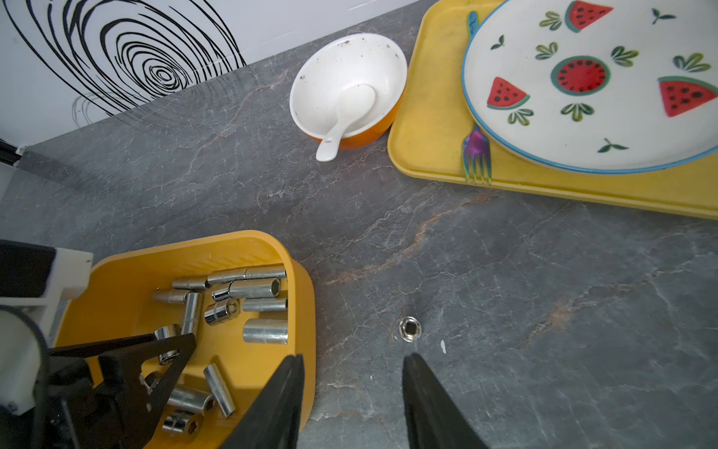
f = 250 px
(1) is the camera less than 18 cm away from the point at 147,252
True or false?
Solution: False.
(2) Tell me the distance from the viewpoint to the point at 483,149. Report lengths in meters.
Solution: 0.232 m.
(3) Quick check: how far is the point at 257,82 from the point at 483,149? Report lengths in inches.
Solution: 12.7 in.
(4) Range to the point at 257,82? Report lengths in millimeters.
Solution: 370 mm.
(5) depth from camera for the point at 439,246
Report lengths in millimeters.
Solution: 222 mm.
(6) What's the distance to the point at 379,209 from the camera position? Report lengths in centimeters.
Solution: 25.0 cm.
